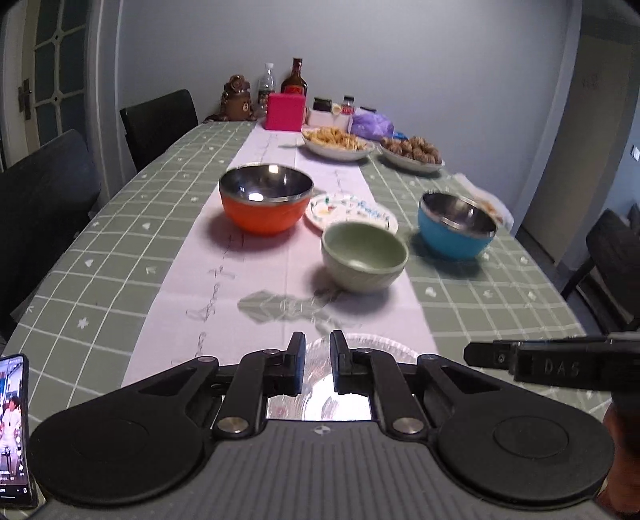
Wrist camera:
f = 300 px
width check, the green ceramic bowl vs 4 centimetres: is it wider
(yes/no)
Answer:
Yes.
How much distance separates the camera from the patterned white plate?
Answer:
Roughly 49.0 centimetres.
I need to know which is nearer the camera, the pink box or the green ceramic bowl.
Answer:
The green ceramic bowl.
